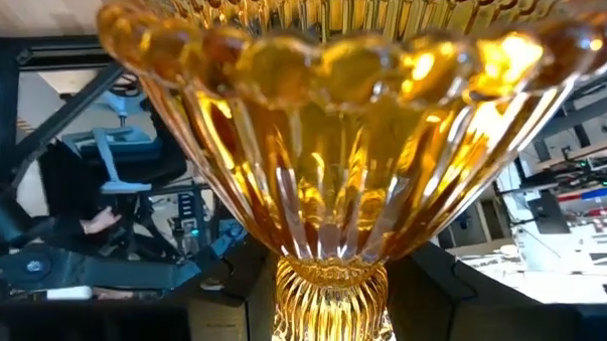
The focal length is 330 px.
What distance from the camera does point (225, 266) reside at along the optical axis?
70 mm

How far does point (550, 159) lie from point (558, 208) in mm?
548

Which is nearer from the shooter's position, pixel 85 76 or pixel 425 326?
pixel 425 326

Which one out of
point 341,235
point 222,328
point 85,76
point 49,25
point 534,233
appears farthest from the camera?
point 534,233

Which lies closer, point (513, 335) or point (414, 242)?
point (513, 335)

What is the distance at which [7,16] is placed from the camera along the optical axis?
52.1 centimetres

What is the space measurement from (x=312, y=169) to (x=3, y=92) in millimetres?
735

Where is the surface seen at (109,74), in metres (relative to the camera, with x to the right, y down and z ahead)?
(-0.366, -0.180, 0.609)

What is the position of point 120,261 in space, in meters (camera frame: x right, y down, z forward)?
(-0.255, 0.126, 0.448)

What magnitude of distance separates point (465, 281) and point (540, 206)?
449.2 cm

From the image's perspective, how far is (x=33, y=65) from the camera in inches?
24.14

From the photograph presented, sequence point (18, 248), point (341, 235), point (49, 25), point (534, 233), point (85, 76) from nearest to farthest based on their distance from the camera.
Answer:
point (341, 235) → point (18, 248) → point (49, 25) → point (85, 76) → point (534, 233)

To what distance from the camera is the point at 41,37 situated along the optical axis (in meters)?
0.578

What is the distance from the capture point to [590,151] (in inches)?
128.72

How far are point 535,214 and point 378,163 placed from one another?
454.1 cm

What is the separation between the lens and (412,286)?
0.247 ft

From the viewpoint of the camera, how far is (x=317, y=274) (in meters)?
0.078

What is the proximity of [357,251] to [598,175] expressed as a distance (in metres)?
4.297

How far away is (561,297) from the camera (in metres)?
3.535

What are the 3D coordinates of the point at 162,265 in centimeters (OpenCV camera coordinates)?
(-20.4, 13.7, 46.8)

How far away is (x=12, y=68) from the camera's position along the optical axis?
0.570m

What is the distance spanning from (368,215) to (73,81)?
0.824m

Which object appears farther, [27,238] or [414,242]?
[27,238]
